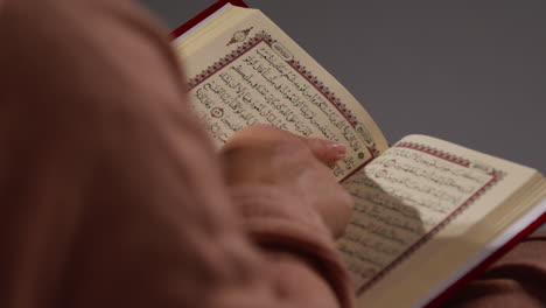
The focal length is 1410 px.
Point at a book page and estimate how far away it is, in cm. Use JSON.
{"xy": [271, 86], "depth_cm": 96.7}
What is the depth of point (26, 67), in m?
0.605
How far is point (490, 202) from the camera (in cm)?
86.4
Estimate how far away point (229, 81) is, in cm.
97.3
